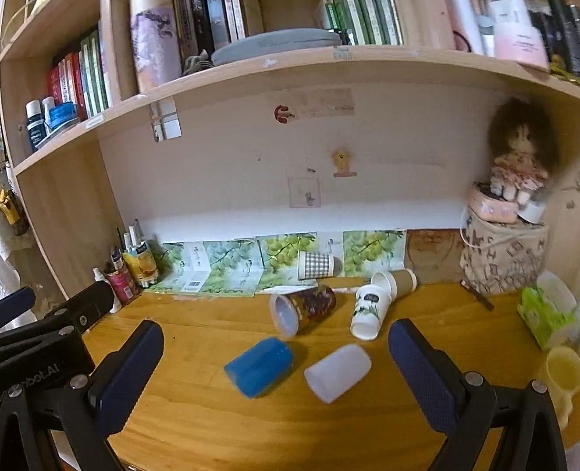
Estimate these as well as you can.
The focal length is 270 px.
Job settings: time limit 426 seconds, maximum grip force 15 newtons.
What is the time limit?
The time limit is 426 seconds.

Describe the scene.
Several cups lie on their sides on a wooden desk, including blue, white, checked and dark patterned ones. A curved shelf above holds books and other items, and a doll with dark hair sits at the right. Two black gripper fingers reach in from the bottom of the view.

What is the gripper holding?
Nothing; it's empty.

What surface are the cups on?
They are on a wooden desk with shelving above it.

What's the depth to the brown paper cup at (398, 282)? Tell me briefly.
Maybe 51.4cm.

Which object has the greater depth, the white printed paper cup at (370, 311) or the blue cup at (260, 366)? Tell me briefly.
The white printed paper cup is further.

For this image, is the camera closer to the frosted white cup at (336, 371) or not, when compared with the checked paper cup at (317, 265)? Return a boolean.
true

